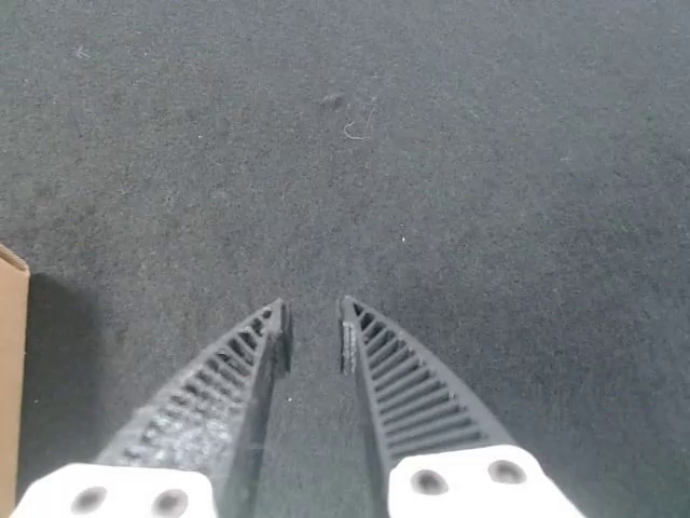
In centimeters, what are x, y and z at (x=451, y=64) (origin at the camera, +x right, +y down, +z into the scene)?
(5.5, -9.1, 23.7)

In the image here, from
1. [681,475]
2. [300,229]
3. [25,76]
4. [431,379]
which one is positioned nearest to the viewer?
[431,379]

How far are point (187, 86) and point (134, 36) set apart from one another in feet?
0.166

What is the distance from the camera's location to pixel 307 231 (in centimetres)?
20.1

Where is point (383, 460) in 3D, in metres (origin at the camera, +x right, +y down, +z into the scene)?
(0.008, 0.037, 0.087)

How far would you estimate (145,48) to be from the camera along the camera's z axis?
0.836 ft

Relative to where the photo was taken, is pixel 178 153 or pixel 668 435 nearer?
pixel 668 435

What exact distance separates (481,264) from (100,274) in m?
0.151

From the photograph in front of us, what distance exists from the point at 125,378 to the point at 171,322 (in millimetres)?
25

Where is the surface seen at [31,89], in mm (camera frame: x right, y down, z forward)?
(-154, -83, 247)

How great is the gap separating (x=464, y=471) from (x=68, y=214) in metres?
0.196

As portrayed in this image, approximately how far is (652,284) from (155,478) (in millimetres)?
181

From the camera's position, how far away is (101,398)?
0.575 ft

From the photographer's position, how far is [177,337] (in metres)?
0.184

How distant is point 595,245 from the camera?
190 millimetres

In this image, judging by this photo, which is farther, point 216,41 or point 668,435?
point 216,41

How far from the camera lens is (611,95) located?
0.222 meters

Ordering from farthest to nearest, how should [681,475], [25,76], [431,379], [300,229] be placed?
[25,76]
[300,229]
[681,475]
[431,379]

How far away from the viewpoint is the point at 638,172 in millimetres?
204

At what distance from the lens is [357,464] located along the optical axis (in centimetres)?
16.1

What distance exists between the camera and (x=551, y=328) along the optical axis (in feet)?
0.581

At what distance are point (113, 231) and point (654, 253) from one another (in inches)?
8.52
